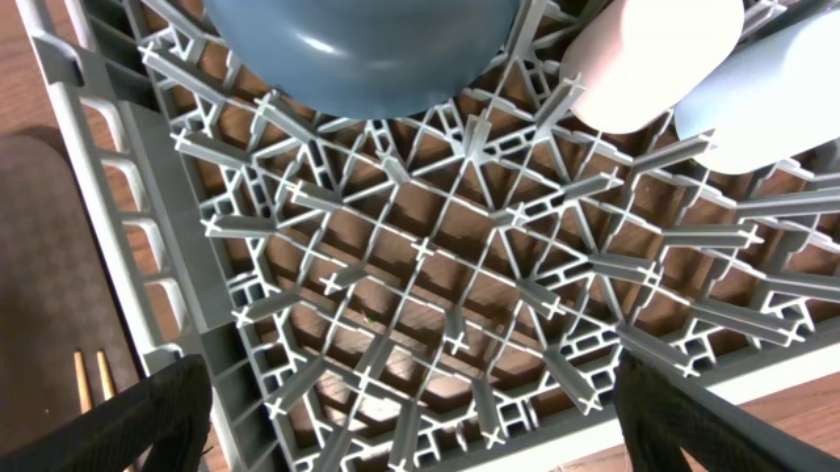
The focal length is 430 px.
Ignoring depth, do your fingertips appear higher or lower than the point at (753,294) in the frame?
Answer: lower
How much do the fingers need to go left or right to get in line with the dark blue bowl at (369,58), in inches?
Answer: 1.0 in left
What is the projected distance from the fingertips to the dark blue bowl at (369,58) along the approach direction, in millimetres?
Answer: about 173 mm
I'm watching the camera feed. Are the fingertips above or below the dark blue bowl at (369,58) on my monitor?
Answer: below
